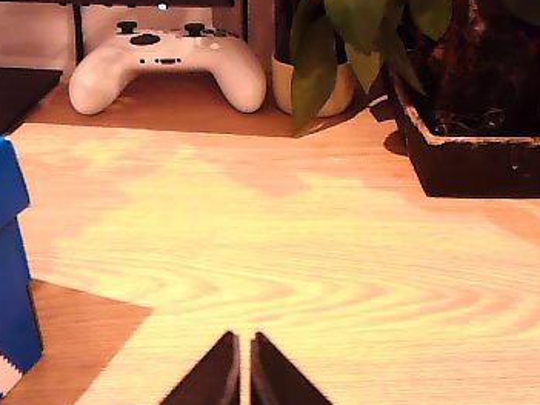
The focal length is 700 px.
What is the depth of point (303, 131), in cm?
52.6
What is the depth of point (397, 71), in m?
0.447
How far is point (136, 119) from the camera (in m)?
0.555
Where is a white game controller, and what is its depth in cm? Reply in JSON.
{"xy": [194, 48], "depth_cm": 56.5}
